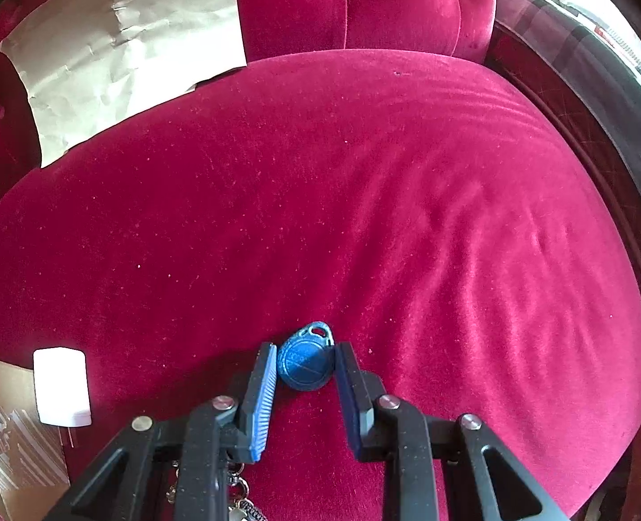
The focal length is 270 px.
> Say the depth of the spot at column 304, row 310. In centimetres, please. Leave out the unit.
14.2
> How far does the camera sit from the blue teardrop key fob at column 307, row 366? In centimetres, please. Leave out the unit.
11.7
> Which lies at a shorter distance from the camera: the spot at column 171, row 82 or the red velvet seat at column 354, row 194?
red velvet seat at column 354, row 194
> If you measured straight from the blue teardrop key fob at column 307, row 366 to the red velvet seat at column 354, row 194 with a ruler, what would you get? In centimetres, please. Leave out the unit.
10.8
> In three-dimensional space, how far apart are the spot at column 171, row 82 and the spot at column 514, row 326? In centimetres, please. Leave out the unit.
39.6
